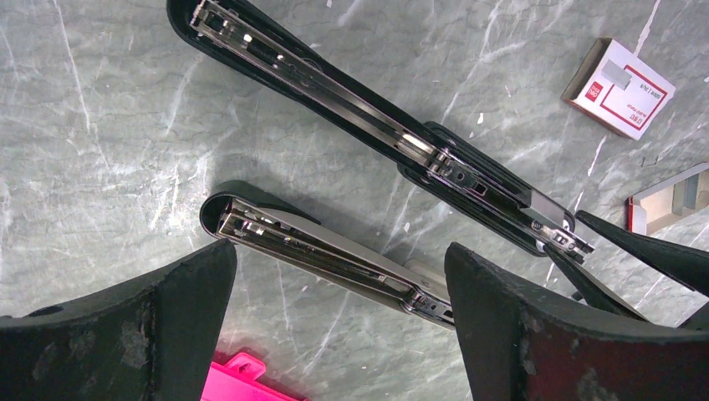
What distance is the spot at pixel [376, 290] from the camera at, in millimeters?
230 mm
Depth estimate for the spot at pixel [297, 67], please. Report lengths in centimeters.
16.4 cm
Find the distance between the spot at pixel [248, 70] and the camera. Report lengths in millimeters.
165 mm
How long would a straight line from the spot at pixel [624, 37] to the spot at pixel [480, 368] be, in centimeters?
22.9 cm
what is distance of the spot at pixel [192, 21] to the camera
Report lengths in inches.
5.7 in
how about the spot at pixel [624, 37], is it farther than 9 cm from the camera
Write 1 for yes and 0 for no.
1
